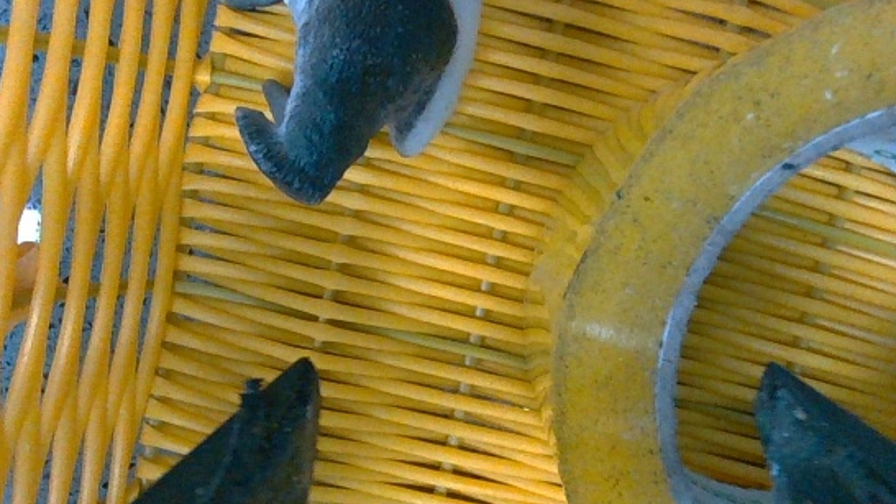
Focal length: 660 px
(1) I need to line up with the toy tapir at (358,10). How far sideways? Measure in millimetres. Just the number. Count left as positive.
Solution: 26
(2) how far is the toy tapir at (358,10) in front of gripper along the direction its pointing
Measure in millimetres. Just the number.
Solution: 20
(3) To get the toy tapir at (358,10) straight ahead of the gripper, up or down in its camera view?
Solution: up
